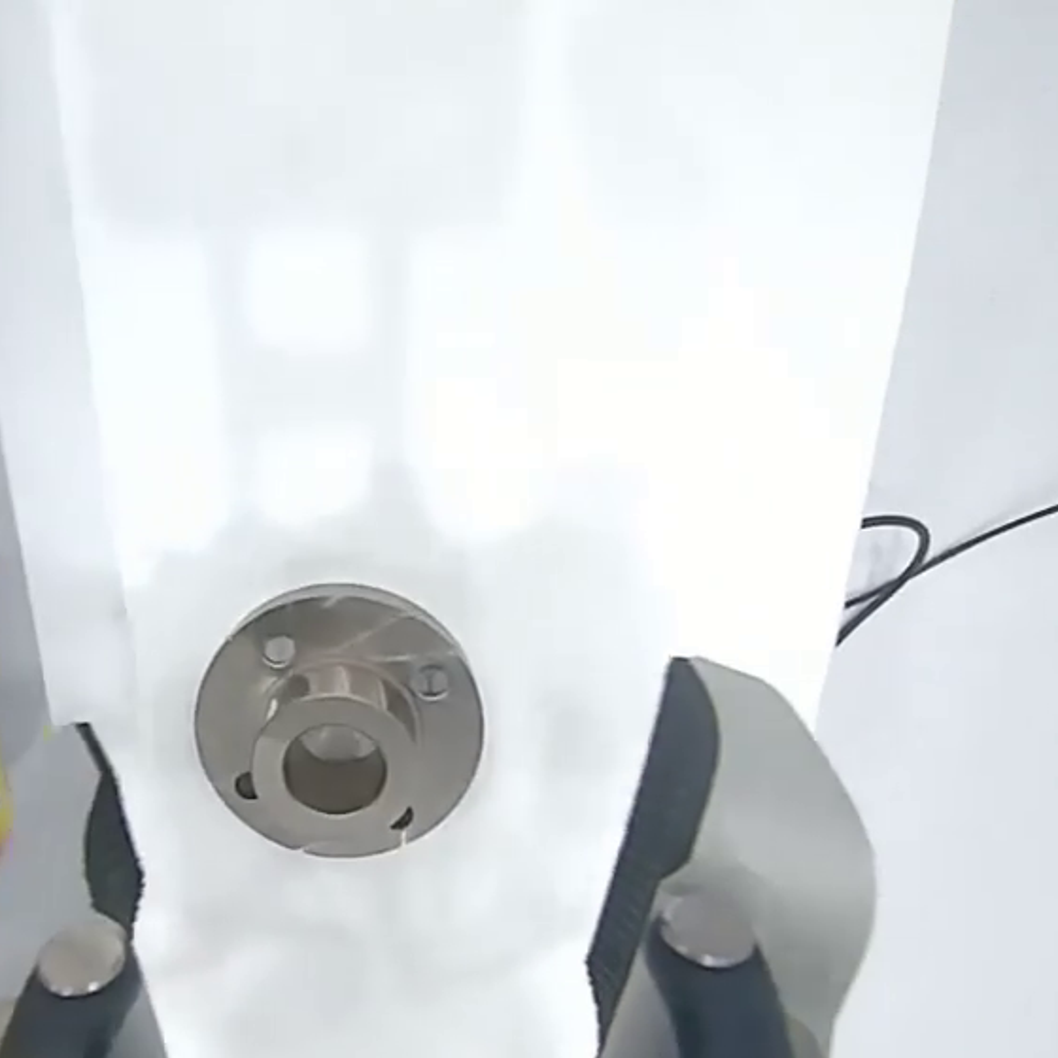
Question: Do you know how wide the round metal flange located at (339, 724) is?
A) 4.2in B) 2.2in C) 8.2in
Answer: B

